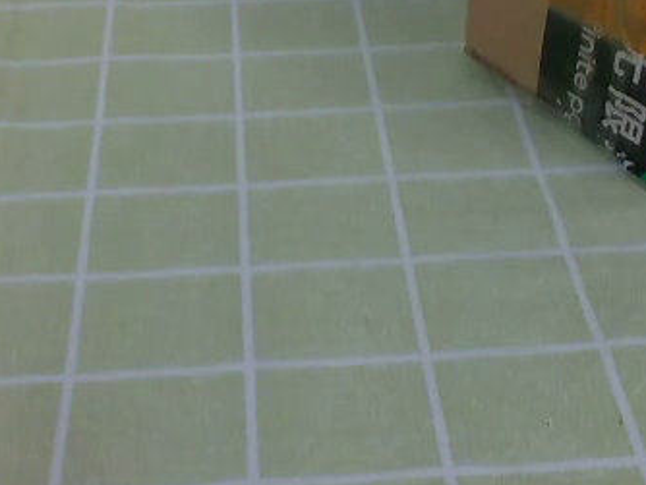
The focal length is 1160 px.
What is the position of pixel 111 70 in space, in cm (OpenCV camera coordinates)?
(-8.6, -7.0, 47.6)

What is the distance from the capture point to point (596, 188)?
399mm

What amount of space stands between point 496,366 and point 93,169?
172 mm

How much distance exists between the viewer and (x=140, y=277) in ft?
1.241

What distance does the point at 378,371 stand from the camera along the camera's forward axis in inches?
13.33

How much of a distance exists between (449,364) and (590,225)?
0.080 meters

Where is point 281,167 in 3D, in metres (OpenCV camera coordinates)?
(-0.015, -0.027, 0.418)

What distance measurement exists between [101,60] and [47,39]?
33 millimetres

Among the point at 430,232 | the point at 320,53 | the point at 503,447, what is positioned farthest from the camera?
the point at 320,53

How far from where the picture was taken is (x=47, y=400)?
340mm

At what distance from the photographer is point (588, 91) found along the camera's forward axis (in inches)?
16.17

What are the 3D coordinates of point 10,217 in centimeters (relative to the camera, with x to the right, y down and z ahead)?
(-10.9, -0.9, 40.8)

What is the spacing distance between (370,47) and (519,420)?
0.206 meters

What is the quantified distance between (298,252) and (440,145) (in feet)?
0.245

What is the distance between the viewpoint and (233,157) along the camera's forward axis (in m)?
0.425

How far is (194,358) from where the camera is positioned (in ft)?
1.145

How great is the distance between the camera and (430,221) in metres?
0.390

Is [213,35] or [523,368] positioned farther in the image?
[213,35]

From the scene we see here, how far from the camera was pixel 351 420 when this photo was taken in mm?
325

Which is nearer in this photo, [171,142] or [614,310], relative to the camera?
[614,310]

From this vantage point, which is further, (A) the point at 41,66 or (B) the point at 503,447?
(A) the point at 41,66

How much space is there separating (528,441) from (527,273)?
69 millimetres

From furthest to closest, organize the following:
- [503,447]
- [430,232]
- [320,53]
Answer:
[320,53], [430,232], [503,447]
